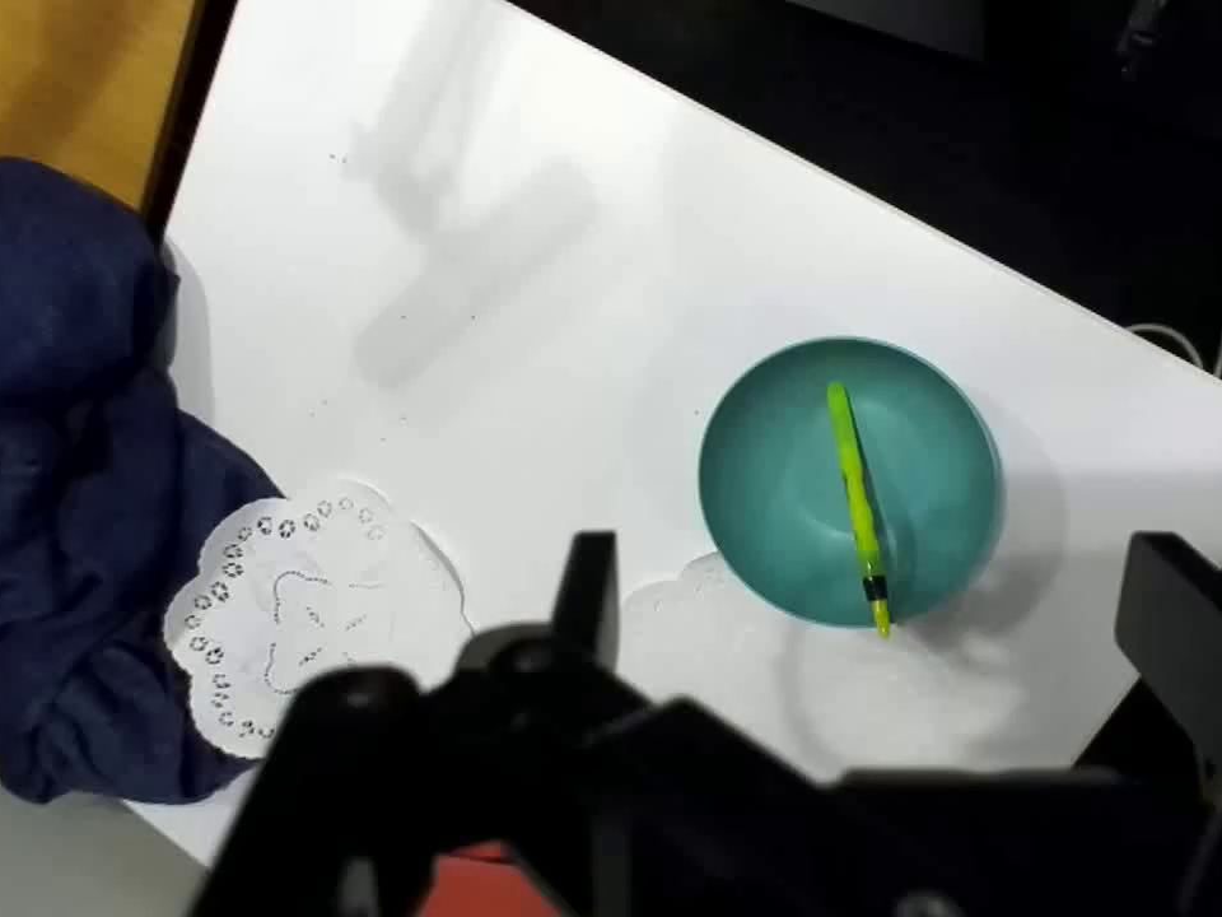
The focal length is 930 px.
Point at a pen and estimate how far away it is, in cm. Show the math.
Location: (853, 484)
Edges: (835, 383), (885, 637)
Size in pixels = √((885 − 835)² + (637 − 383)²) = 259 px
Actual size ≈ 15.7 cm
Depth = focal length × actual size / size in pixels = 930 × 15.7 / 259 = 56.4 cm
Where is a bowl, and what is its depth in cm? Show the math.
Location: (760, 484)
Edges: (778, 352), (921, 614)
Size in pixels = √((921 − 778)² + (614 − 352)²) = 298 px
Actual size ≈ 17.6 cm
Depth = focal length × actual size / size in pixels = 930 × 17.6 / 298 = 54.9 cm
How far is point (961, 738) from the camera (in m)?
0.613
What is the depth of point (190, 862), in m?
0.801
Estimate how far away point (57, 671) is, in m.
0.687
